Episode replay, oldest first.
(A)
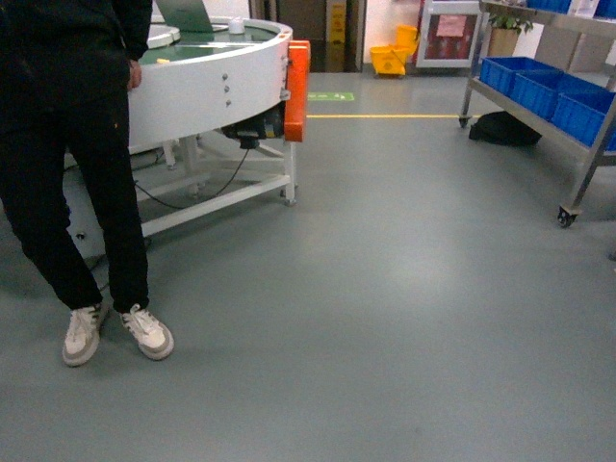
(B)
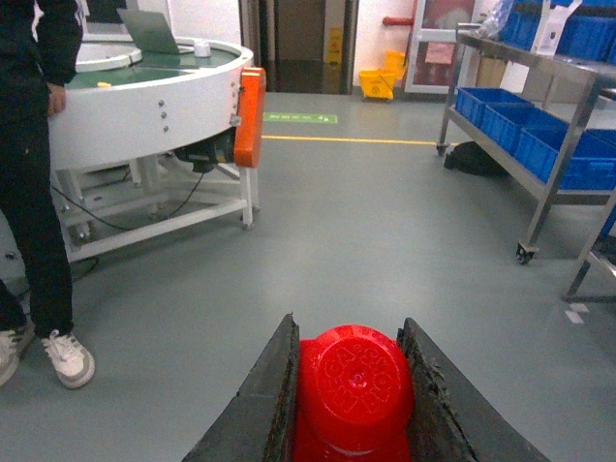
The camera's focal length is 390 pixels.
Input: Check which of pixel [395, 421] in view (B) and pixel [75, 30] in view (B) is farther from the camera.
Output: Pixel [75, 30] in view (B).
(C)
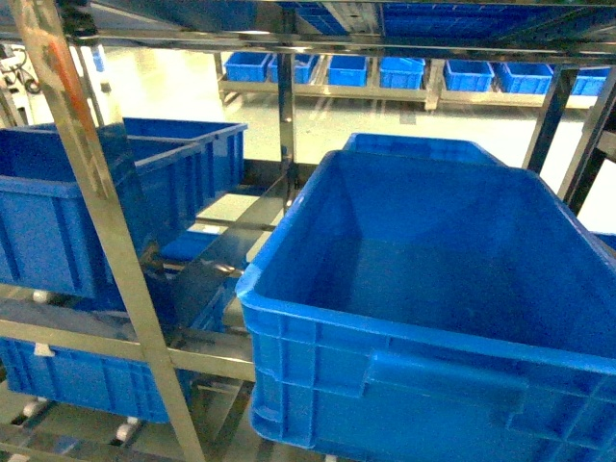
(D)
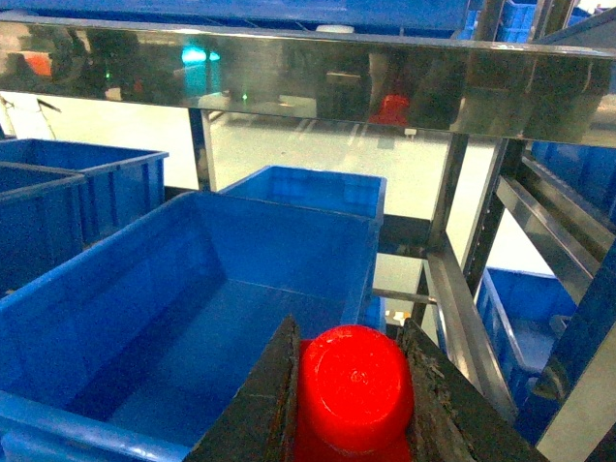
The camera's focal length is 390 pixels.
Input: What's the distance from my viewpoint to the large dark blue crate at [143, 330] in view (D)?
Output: 22.7 inches.
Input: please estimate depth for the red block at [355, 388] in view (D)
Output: 3.2 inches.
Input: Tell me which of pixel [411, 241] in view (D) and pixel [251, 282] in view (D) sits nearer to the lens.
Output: Pixel [251, 282] in view (D).
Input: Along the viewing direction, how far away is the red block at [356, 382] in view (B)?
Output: 3.2 inches.
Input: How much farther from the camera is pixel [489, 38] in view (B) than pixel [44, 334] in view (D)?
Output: 81.9 inches.
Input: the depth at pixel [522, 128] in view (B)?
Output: 80.8 inches.
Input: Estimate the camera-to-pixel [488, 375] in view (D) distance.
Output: 20.7 inches.
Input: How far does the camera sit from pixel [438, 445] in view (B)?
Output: 2.8 inches.
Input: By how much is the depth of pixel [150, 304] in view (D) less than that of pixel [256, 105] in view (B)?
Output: 45.0 inches.
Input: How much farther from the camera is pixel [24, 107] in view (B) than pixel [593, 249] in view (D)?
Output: 18.7 inches.
